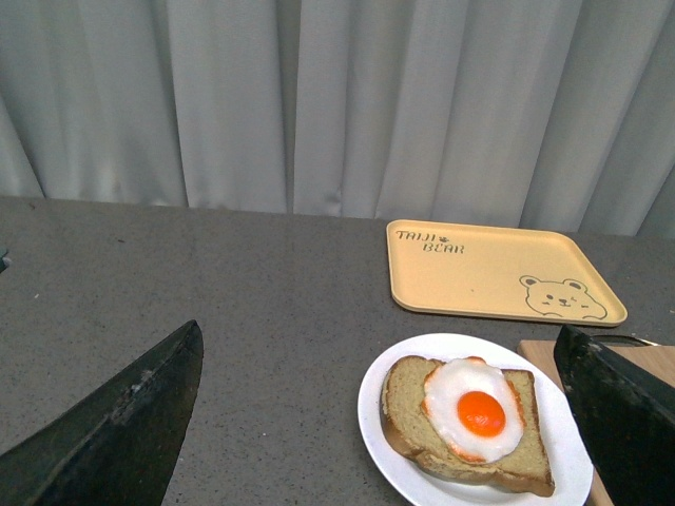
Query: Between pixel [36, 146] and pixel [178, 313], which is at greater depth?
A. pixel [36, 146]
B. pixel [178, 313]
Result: A.
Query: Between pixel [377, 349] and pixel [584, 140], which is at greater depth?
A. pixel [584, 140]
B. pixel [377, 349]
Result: A.
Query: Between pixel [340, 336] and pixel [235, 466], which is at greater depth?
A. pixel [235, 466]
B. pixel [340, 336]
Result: B.
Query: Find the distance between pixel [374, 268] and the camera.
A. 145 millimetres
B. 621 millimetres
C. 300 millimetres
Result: B.
